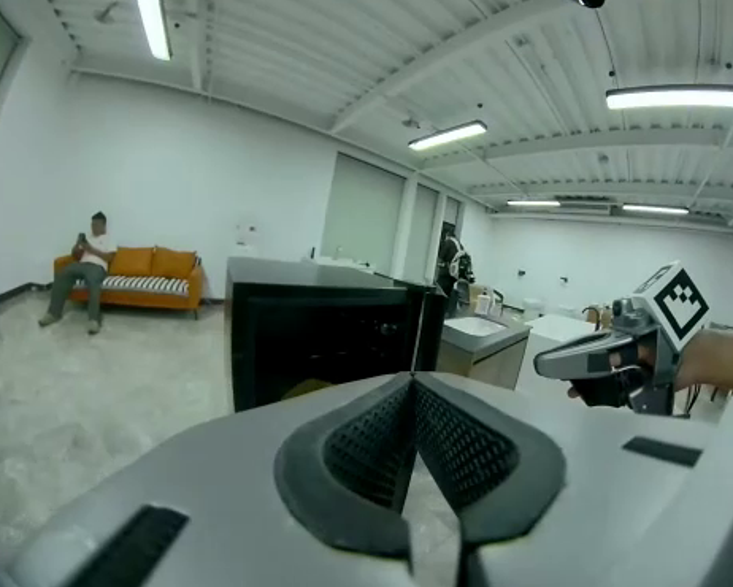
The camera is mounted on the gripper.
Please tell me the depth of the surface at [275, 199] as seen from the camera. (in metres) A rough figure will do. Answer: 3.2
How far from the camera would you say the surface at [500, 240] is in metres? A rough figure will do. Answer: 5.4
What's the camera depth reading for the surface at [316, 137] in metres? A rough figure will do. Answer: 3.3
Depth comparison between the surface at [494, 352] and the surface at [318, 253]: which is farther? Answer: surface at [318, 253]
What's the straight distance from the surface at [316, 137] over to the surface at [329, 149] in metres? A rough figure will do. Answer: 0.3
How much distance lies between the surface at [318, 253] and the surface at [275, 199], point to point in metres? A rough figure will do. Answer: 1.0
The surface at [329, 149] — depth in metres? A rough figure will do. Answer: 3.5
